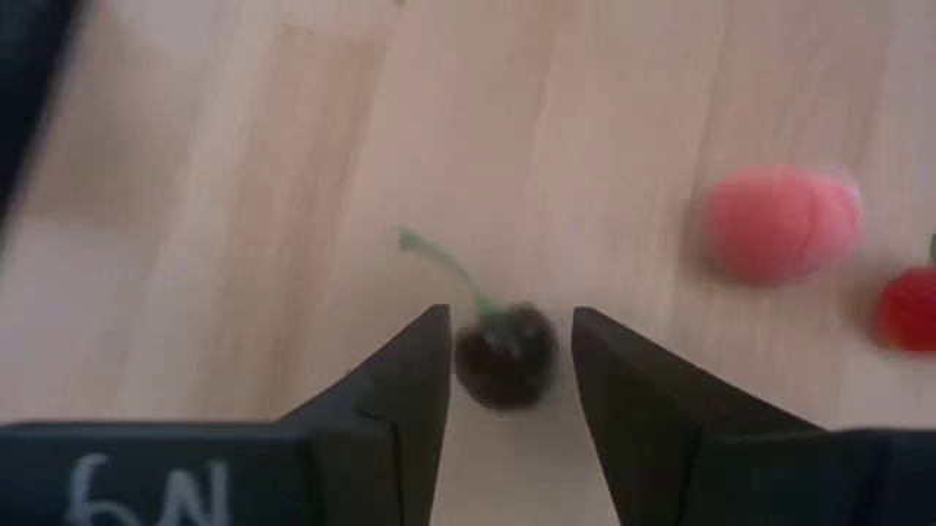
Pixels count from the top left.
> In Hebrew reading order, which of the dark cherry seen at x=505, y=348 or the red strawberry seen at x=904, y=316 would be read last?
the dark cherry
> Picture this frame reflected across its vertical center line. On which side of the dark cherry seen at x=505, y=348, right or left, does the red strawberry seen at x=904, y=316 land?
left
